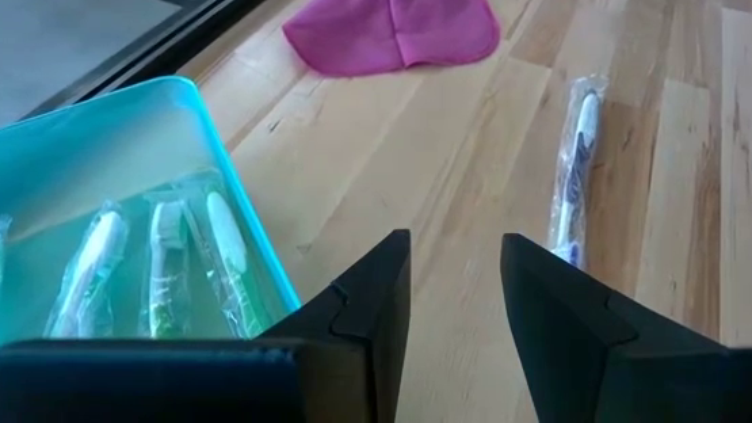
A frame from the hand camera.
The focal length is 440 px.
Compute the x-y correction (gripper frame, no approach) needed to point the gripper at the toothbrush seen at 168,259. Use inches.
left: 5.7 inches; down: 2.5 inches
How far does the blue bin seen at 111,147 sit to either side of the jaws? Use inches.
left: 7.5 inches
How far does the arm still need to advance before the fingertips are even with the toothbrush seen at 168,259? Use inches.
about 4.4 inches
